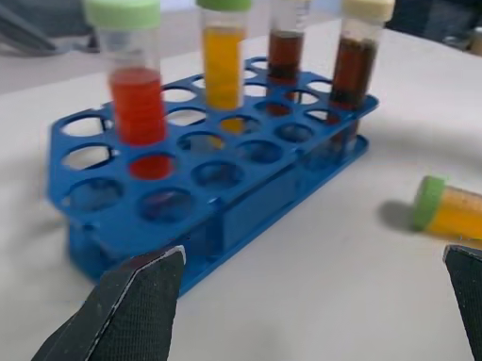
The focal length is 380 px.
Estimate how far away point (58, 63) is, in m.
0.43
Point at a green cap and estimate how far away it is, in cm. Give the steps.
Pixel: (106, 13)
Opposite edges: (86, 15), (159, 15)
Size in pixels = 159 − 86 = 73 px
Real size ≈ 3.4 cm
Distance from the camera = focal length × real size / size in pixels = 380 × 3.4 / 73 = 17.7 cm
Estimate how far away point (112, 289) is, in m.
0.07
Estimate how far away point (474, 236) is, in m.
0.24
